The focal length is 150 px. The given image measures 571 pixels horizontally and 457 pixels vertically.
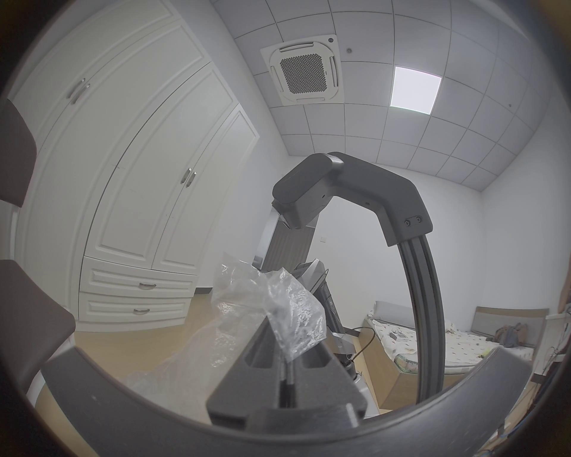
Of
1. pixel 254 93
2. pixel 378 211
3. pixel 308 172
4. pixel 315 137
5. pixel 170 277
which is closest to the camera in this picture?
pixel 308 172

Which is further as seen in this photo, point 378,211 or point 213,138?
point 213,138

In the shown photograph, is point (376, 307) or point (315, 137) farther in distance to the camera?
point (315, 137)

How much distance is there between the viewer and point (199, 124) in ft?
2.55

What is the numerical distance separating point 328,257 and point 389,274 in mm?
953

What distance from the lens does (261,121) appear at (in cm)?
205.4

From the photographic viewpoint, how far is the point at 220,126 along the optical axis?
92.8 centimetres

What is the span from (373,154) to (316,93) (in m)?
1.40

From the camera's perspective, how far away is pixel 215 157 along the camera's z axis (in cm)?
98.1

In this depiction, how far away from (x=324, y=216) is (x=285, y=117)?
1774mm

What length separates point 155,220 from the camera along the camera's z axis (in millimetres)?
704

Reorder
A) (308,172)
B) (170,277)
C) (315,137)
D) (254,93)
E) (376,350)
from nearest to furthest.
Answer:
1. (308,172)
2. (170,277)
3. (376,350)
4. (254,93)
5. (315,137)

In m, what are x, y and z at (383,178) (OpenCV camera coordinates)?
(0.135, -0.070, 0.184)

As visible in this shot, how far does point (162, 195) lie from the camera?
711mm

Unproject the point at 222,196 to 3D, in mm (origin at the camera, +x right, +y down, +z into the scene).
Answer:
(-493, -260, 1137)

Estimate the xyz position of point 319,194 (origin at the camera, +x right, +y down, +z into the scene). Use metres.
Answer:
(0.046, -0.046, 0.200)

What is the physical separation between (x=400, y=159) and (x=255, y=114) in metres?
2.44

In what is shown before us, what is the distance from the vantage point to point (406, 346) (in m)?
0.80

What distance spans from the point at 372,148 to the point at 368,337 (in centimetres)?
276.2

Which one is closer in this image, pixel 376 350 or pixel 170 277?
pixel 170 277

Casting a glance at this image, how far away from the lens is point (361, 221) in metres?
2.31

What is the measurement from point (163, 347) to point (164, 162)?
108.6 centimetres

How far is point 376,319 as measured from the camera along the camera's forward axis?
154.0cm
